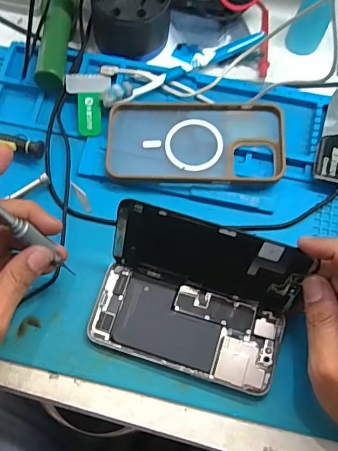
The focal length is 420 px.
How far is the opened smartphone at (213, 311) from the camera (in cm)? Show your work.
Edges: (107, 268), (286, 324)
Actual span across the view: about 15.0 cm
Span in pixels = sqrt((286 - 107)^2 + (324 - 268)^2) = 188 px
Distance from the camera = focal length * actual span / span in pixels = 420 * 15.0 / 188 = 33.5 cm
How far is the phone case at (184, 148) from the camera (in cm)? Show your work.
Edges: (107, 142), (284, 145)
Actual span across the view: about 17.0 cm
Span in pixels = sqrt((284 - 107)^2 + (145 - 142)^2) = 177 px
Distance from the camera = focal length * actual span / span in pixels = 420 * 17.0 / 177 = 40.3 cm
